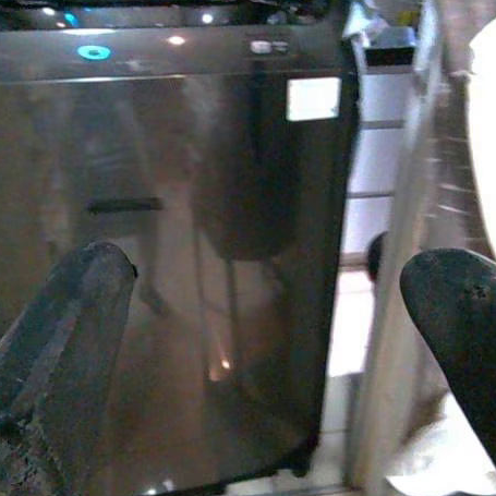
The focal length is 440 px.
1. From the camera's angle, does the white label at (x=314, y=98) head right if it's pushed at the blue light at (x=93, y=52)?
no
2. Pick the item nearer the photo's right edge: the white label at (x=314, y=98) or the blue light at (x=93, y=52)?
the white label
